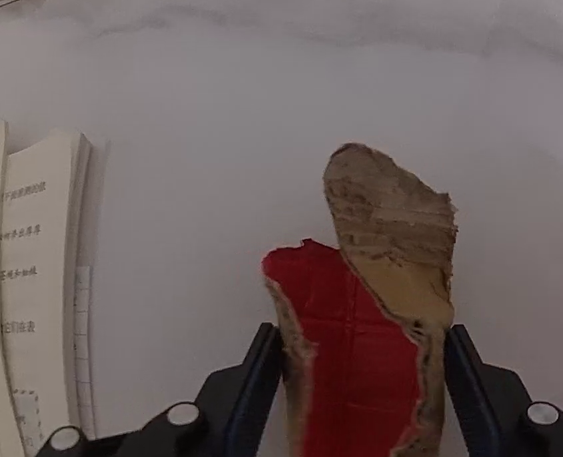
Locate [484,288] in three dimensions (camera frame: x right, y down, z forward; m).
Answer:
(0.061, 0.019, 0.113)

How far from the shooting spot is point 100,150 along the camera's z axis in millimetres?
146

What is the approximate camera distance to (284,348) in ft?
0.34

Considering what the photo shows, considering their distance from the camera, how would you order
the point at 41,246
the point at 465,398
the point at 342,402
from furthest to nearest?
the point at 41,246 > the point at 342,402 > the point at 465,398

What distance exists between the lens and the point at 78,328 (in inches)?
4.87

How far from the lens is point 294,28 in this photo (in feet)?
0.52

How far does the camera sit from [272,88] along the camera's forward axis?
0.480 feet

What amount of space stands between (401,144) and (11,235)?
150mm

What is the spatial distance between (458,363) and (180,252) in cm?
8.8

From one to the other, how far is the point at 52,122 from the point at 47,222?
50 millimetres

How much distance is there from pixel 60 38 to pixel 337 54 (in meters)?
0.15

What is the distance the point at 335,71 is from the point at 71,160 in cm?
10.7

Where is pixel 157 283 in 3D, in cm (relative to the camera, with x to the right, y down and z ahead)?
(-4.0, 1.7, 12.6)

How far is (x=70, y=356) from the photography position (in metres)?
0.12

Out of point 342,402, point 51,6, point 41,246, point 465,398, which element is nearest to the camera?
point 465,398

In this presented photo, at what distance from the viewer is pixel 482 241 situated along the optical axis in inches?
4.66

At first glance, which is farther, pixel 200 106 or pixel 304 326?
pixel 200 106

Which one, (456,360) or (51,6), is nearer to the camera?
(456,360)

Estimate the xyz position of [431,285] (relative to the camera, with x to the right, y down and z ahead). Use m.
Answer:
(0.036, 0.014, 0.094)

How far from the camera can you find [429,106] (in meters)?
0.14

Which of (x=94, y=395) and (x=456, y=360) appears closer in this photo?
(x=456, y=360)

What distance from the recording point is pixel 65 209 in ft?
0.44

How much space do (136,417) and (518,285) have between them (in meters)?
0.13
